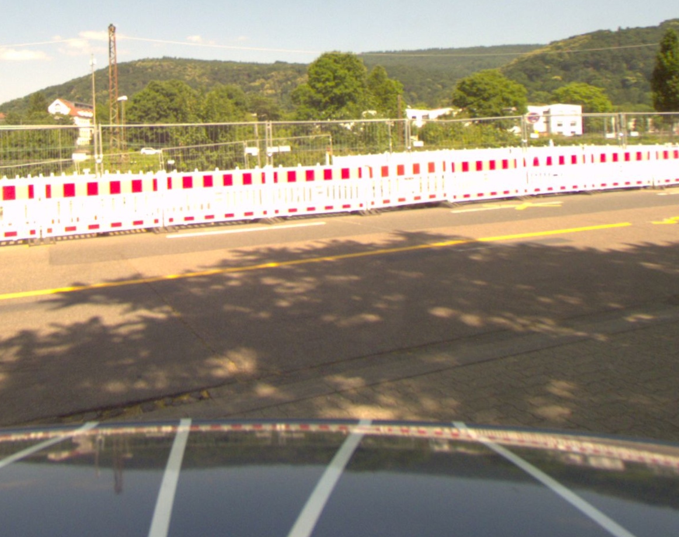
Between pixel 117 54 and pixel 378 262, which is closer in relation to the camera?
pixel 378 262

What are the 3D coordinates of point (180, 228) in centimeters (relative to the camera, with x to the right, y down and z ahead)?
(-288, -64, 935)

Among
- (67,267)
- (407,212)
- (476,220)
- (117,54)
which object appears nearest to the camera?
(67,267)

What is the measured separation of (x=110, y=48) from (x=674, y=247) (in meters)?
32.4

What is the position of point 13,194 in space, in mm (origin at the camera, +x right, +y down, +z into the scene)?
(-5113, -1014, 7382)

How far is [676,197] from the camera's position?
15067 mm

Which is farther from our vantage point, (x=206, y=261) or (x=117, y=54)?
(x=117, y=54)

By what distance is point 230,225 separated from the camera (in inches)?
389

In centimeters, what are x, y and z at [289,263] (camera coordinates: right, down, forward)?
(-75, -5, 763)

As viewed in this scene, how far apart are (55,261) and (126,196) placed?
68.6 inches

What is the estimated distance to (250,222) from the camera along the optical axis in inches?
397

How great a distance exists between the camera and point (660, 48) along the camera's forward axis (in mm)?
28450

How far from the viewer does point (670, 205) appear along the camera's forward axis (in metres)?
13.5

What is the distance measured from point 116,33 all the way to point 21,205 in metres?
29.5

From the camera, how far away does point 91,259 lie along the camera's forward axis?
7.70m

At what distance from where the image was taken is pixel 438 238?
31.3 ft

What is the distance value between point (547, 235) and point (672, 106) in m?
23.0

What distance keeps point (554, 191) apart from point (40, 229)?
38.8 feet

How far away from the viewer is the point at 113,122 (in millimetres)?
32517

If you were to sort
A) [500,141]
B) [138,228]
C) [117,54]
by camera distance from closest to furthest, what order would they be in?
[138,228], [500,141], [117,54]

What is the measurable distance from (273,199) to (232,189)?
10.7 metres

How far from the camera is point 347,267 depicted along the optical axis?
7643 millimetres

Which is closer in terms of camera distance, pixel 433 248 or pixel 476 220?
pixel 433 248
